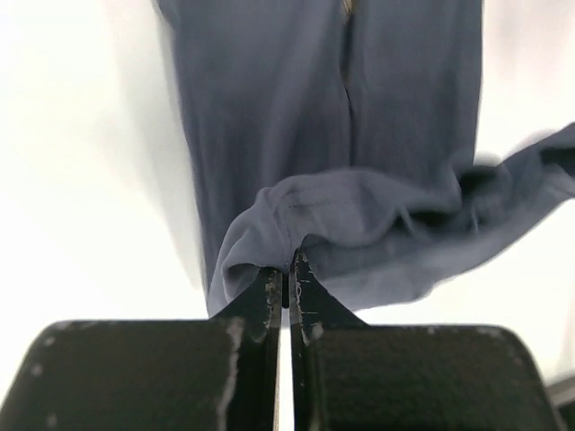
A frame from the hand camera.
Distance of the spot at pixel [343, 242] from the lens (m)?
Roughly 0.165 m.
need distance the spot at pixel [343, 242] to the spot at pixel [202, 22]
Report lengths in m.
Roughly 0.152 m in a straight line.
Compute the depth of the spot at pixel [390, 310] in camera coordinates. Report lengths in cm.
31.0 cm or so.
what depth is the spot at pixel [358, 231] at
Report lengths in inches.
Depth: 6.5 in.
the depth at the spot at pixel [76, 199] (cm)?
21.0 cm or so.
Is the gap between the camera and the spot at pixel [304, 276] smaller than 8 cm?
no
